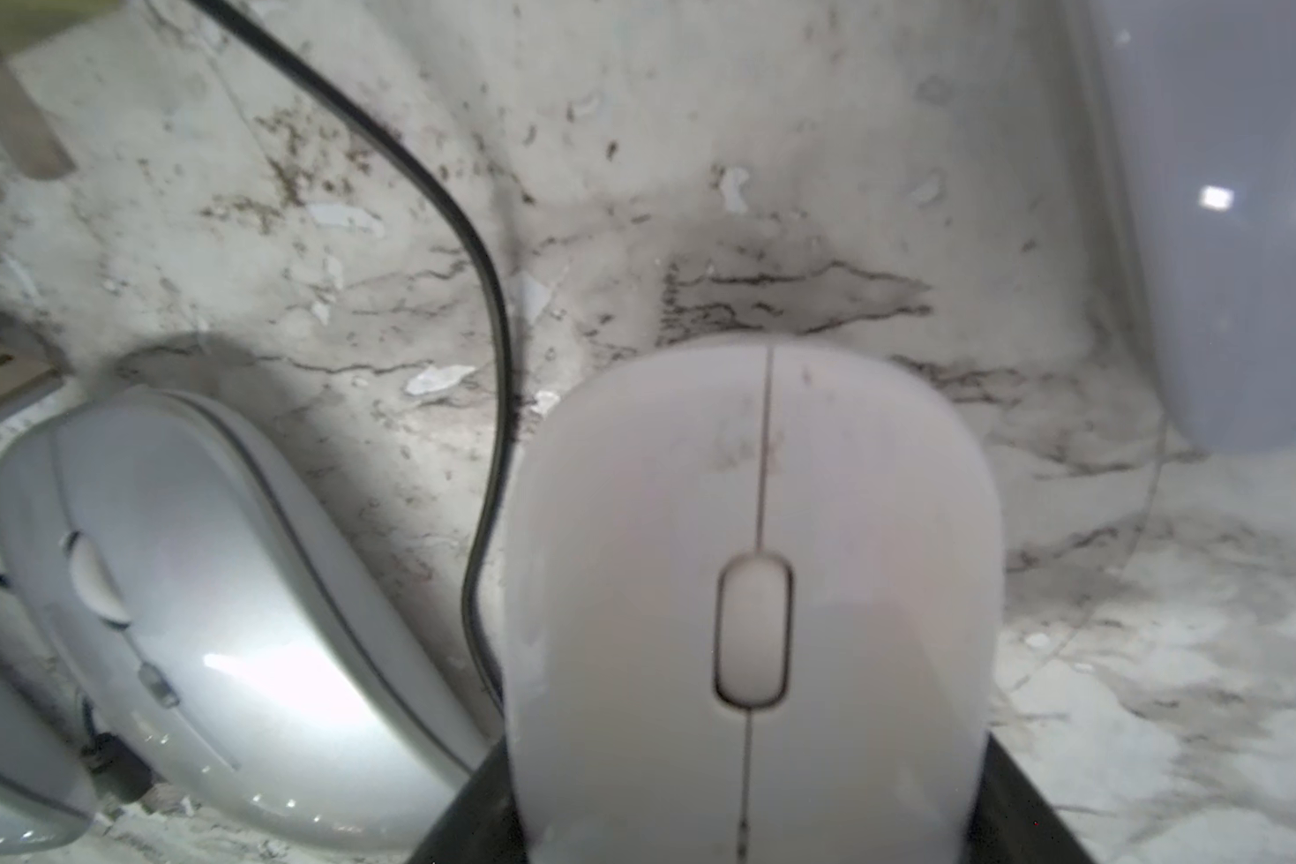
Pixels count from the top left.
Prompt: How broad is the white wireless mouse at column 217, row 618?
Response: Around 5.4 cm across.

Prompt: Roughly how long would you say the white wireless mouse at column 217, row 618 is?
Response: 9.2 cm, roughly.

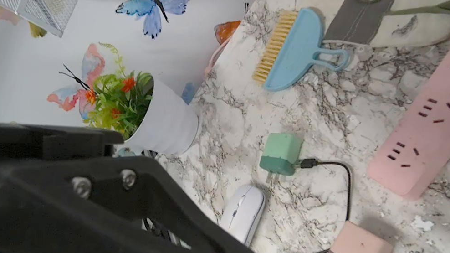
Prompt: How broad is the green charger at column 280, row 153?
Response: Around 4.5 cm across.

